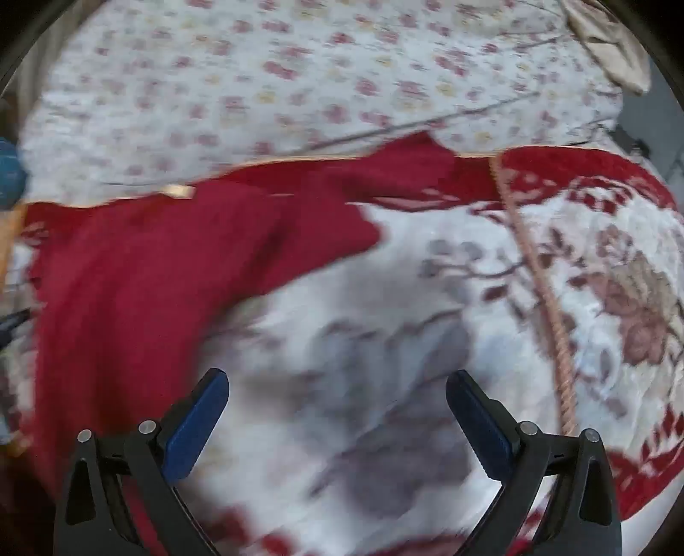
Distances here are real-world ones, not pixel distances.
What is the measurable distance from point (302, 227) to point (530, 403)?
0.232m

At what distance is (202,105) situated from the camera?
282 mm

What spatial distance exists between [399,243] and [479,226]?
3.76 inches

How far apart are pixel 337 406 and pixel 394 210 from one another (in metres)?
0.199

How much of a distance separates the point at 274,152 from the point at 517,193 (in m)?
0.328

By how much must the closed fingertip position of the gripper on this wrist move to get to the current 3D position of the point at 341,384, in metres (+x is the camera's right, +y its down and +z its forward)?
(0.001, 0.016, 0.017)

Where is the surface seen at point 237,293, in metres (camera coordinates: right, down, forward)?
(-0.077, -0.001, 0.190)

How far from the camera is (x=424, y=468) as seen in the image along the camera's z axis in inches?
4.49

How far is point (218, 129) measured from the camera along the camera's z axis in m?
0.302

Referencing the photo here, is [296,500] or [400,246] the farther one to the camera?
[400,246]

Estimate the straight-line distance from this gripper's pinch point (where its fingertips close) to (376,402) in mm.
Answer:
33

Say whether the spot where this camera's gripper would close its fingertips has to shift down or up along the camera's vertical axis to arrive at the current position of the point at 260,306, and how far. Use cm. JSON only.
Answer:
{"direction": "up", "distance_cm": 2.8}

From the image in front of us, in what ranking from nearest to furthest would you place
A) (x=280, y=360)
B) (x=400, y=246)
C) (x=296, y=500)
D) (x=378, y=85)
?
(x=296, y=500) < (x=280, y=360) < (x=400, y=246) < (x=378, y=85)

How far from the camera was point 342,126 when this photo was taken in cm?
30.8

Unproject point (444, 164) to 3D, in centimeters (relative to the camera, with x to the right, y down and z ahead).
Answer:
(14.8, -18.2, 31.3)

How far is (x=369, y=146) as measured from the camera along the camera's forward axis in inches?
12.79

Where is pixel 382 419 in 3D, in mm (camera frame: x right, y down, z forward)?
(25, 69, 133)

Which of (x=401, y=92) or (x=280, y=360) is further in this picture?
(x=401, y=92)

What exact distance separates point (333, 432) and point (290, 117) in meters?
0.369

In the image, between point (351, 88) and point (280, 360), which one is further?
point (351, 88)

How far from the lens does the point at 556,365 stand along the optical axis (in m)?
0.129

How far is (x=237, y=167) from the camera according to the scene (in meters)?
0.335

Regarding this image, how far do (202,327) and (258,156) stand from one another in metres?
0.274

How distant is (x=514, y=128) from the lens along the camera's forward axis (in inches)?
11.42

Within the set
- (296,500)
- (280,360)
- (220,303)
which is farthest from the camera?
(220,303)

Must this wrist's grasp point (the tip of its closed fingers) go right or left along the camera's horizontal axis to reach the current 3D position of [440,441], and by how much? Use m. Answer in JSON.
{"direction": "right", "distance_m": 0.056}

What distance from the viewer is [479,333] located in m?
0.157
